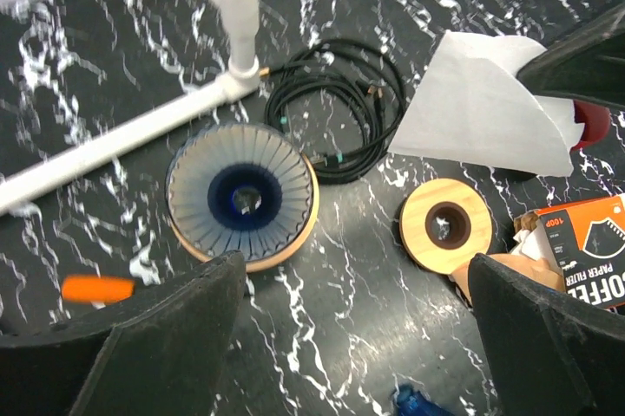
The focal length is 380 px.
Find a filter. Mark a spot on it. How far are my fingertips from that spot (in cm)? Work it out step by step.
Where the fingertips would meet: pixel (355, 256), depth ≈ 14.9 cm
Filter: pixel (241, 182), depth ≈ 31.4 cm
Ahead = object depth − fingertip depth = 31.4 − 14.9 = 16.5 cm
Right of the fingertips ≈ -9.8 cm
Down from the fingertips ≈ -4.2 cm
Total distance = √(ahead² + right² + down²) = √(16.5² + (-9.8)² + (-4.2)²) = 19.6 cm
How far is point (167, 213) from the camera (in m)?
0.424
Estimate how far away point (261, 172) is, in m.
0.311
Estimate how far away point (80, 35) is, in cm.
44.1
